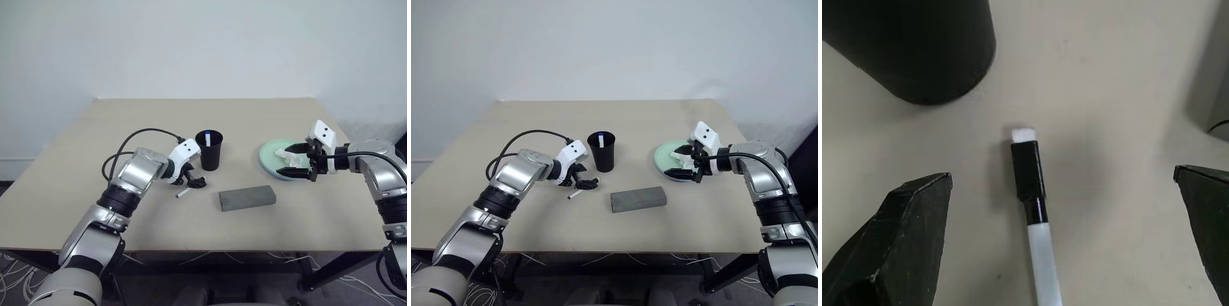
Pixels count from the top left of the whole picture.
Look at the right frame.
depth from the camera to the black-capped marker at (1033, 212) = 14.7 cm
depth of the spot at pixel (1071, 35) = 17.4 cm
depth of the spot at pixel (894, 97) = 17.4 cm
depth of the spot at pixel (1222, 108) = 14.5 cm
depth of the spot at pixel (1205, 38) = 16.6 cm
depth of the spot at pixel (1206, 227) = 8.8 cm
